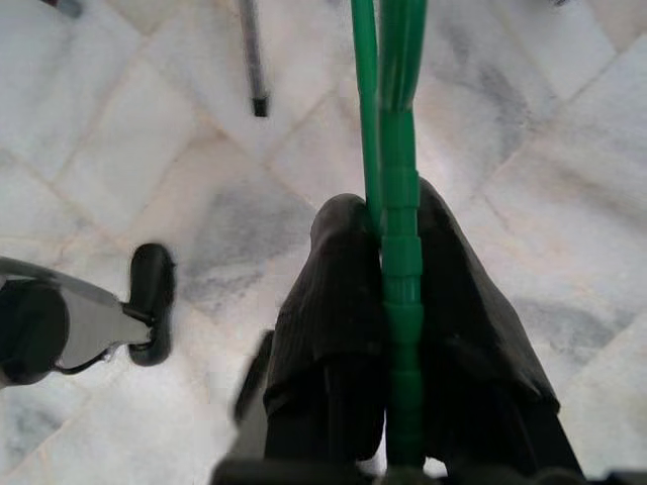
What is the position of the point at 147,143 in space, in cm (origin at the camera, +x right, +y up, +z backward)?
(-28.2, 15.7, -64.9)

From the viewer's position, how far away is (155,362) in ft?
2.112

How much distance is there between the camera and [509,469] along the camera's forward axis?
65mm

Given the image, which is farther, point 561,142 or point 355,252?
point 561,142

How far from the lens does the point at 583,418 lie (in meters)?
0.662

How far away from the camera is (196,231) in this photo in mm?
656

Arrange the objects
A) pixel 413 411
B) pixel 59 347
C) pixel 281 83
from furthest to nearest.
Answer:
pixel 281 83 → pixel 59 347 → pixel 413 411

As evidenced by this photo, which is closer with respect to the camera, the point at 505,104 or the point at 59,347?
the point at 59,347

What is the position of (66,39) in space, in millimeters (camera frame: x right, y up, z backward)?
(-409, 322, -643)

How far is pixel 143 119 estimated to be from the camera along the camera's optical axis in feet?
2.123

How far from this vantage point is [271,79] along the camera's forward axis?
2.102 ft

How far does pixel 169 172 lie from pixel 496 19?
576 mm

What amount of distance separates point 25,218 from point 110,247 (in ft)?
0.484

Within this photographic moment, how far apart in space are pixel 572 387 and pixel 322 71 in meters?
0.652

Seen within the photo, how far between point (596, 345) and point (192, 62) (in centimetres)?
79.5

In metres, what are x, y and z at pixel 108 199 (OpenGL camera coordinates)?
(-0.347, 0.068, -0.655)

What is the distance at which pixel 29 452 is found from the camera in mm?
680

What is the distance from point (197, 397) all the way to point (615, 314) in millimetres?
696

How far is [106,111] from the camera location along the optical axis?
647mm

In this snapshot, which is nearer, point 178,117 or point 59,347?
point 59,347

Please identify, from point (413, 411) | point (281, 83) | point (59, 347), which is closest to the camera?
point (413, 411)

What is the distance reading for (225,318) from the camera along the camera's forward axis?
663mm

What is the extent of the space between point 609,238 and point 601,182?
9.2 cm
